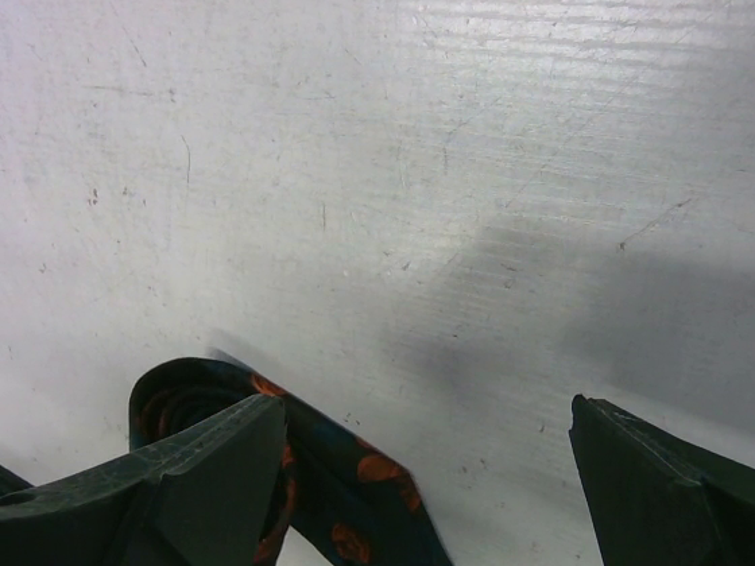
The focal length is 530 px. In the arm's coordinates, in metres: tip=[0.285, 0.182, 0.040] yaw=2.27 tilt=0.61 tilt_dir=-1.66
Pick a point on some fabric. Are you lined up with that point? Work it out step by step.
Fabric: pixel (340, 492)
Going straight down, the gripper lands at: (468, 329)
Offset right in the picture ≈ -0.050 m
Offset up in the picture ≈ -0.083 m
Picture right, in the arm's axes = (cos(yaw), sin(yaw)) = (cos(2.27), sin(2.27)) = (-0.644, 0.765)
Picture up, in the arm's axes = (-sin(yaw), cos(yaw)) = (-0.765, -0.644)
Move = offset right * picture right + offset up * picture up = -0.050 * (-0.644, 0.765) + (-0.083) * (-0.765, -0.644) = (0.096, 0.015) m
Target = tip + move = (0.285, 0.182) + (0.096, 0.015) = (0.381, 0.197) m
Distance to move = sqrt(0.096^2 + 0.015^2) = 0.097 m
Lined up (within 0.02 m)? 0.097 >= 0.02, so no
